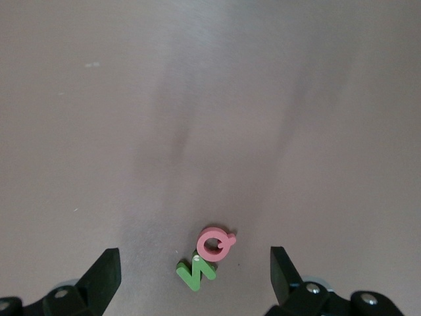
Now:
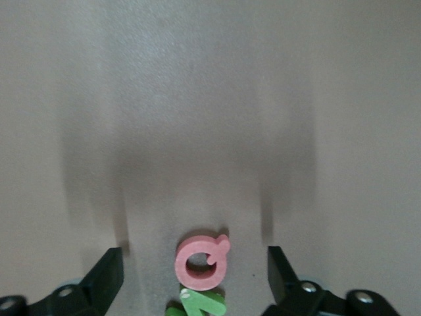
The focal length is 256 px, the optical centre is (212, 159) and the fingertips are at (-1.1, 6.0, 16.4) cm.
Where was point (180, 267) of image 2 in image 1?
[201, 242]
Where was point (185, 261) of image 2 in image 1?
[205, 240]
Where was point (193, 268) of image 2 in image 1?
[206, 245]
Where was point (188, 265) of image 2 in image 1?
[205, 242]
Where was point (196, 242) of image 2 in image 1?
[215, 231]
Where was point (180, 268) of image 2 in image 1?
[200, 243]
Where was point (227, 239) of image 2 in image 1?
[234, 237]
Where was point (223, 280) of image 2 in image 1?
[221, 259]
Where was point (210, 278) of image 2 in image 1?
[215, 255]
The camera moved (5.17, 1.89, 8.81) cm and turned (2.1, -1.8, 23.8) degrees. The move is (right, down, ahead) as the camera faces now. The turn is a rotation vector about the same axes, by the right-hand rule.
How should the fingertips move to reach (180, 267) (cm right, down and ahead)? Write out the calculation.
In image 1: (201, 242)
Lens distortion: small
Without the rotation = (201, 242) rotated by (-2.1, 1.8, -23.8) degrees = (246, 248)
Parallax in x = 246 − 180 = 66 px
Pixels from centre = 246 − 212 = 34 px
Depth = (focal length × move right − pixels from centre × move ahead) ÷ parallax = (256 × 5.17 − 34 × 8.81) ÷ 66 = (1323.52 − 299.54) ÷ 66 = 1023.98 ÷ 66 = 15.5 cm
Right of the camera = (x − centre x) × depth ÷ focal length = (180 − 212) × 15.5 ÷ 256 = -1.9 cm
Down from the camera = (y − centre y) × depth ÷ focal length = (267 − 159) × 15.5 ÷ 256 = 6.5 cm
From the fingertips = (right, down, depth) − fingertips = (-1.9, 6.5, 15.5) − (-1.1, 6.0, 16.4) = (-0.8, 0.5, -0.9) cm
Is that point where the fingertips would close? yes
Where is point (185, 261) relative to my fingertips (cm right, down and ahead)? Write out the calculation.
In image 1: (205, 240)
Lens distortion: small
Without the rotation = (205, 240) rotated by (-2.1, 1.8, -23.8) degrees = (248, 245)
Parallax in x = 248 − 185 = 63 px
Pixels from centre = 248 − 212 = 36 px
Depth = (focal length × move right − pixels from centre × move ahead) ÷ parallax = (256 × 5.17 − 36 × 8.81) ÷ 63 = (1323.52 − 317.16) ÷ 63 = 1006.36 ÷ 63 = 16.0 cm
Right of the camera = (x − centre x) × depth ÷ focal length = (185 − 212) × 16.0 ÷ 256 = -1.7 cm
Down from the camera = (y − centre y) × depth ÷ focal length = (261 − 159) × 16.0 ÷ 256 = 6.4 cm
From the fingertips = (right, down, depth) − fingertips = (-1.7, 6.4, 16.0) − (-1.1, 6.0, 16.4) = (-0.6, 0.4, -0.4) cm
Is that point where the fingertips would close? yes
